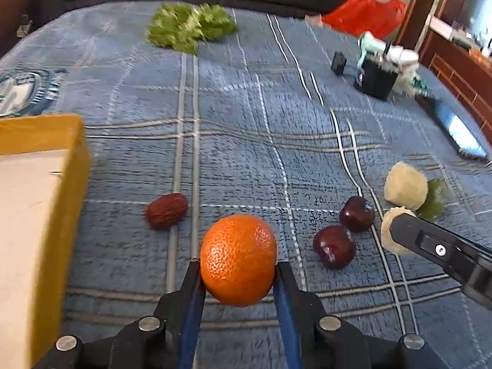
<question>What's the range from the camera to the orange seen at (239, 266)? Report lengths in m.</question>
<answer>Around 0.096m.</answer>
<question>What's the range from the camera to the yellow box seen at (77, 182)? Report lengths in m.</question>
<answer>Around 0.166m.</answer>
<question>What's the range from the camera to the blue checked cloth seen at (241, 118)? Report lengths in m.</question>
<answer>Around 0.264m.</answer>
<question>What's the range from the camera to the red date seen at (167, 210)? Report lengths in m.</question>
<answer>Around 0.173m.</answer>
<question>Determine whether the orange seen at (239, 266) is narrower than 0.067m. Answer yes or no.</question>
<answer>yes</answer>
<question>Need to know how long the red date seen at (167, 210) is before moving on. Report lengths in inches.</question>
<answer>Looks like 1.2in.</answer>
